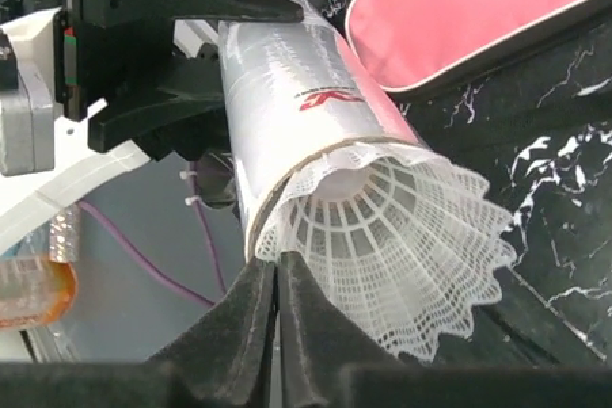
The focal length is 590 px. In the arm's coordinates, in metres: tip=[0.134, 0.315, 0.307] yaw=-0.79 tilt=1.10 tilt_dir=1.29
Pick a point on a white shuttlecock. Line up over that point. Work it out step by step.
White shuttlecock: at (384, 214)
Where the gripper would land: (404, 251)
Error right in the picture ≈ -0.009 m
Error up in the picture ≈ 0.012 m
Picture right, in the arm's axes = (cos(yaw), sin(yaw)) = (cos(-0.79), sin(-0.79)) = (0.704, -0.710)
Picture up, in the arm's axes = (-sin(yaw), cos(yaw)) = (0.710, 0.704)
Move = error right × picture right + error up × picture up = -0.009 × (0.704, -0.710) + 0.012 × (0.710, 0.704) = (0.002, 0.015) m
Goal = tip + move = (0.134, 0.315) + (0.002, 0.015) = (0.136, 0.330) m
Distance to move = √(0.002² + 0.015²) = 0.015 m
Lined up to begin with (within 0.02 m)? 0.015 < 0.02, so yes
